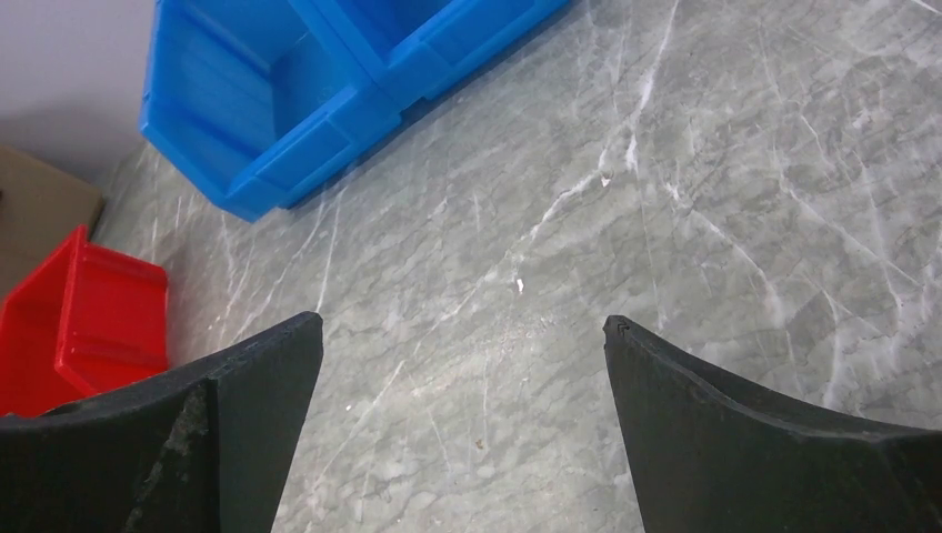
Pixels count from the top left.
Q: Please indicate whether the gripper jaws are to the right or left of the red bin seen at x=83, y=313 in the image.
A: Right
Q: Will a move to the left bring the gripper farther from the blue bin seen at x=266, y=108? Return a boolean.
A: False
Q: Relative to the photo, should the red bin seen at x=83, y=313 be pushed down or up so it arrives at the blue bin seen at x=266, y=108?
A: Up
Q: Is it true that advancing the gripper 0.27 m would make its fingertips undershoot the red bin seen at x=83, y=313? Return a boolean.
A: False
